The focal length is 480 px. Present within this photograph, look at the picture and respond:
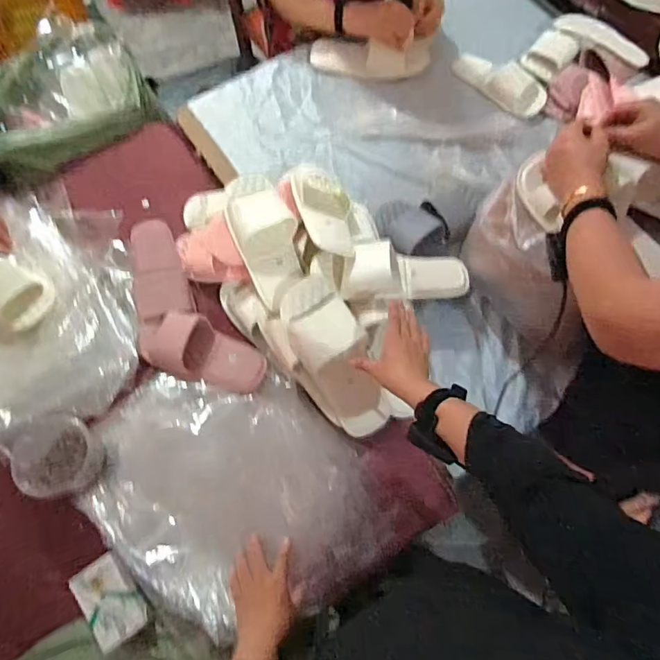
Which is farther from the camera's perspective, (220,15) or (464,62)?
(220,15)

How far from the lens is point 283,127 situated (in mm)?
1017

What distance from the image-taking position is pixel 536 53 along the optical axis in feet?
3.414

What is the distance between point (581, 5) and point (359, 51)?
0.508 meters

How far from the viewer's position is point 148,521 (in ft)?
2.322

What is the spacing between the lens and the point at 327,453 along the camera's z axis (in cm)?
75.1

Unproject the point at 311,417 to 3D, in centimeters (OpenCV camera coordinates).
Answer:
(-3.0, 14.1, 77.8)

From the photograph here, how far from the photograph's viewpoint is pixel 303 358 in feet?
2.502

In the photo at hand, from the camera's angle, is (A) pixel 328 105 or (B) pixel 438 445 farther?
(A) pixel 328 105

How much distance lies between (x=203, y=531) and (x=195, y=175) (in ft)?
2.216

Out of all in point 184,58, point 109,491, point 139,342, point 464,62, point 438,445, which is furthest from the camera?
point 184,58

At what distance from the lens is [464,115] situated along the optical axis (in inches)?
40.36

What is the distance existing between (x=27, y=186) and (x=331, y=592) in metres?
0.926

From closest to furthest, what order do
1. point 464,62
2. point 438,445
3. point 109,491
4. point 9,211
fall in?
point 438,445 < point 109,491 < point 9,211 < point 464,62

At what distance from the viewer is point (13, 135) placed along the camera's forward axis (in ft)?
3.033

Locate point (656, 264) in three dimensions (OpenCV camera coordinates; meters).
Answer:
(0.435, -0.087, 0.641)

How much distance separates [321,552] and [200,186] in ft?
2.344

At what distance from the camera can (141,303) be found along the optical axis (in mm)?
835

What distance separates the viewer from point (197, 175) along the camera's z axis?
3.210ft

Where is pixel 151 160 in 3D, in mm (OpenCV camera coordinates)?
(-370, -352, 996)

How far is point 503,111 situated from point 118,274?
2.784ft

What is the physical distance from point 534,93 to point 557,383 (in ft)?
2.053

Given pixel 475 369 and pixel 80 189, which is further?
pixel 80 189
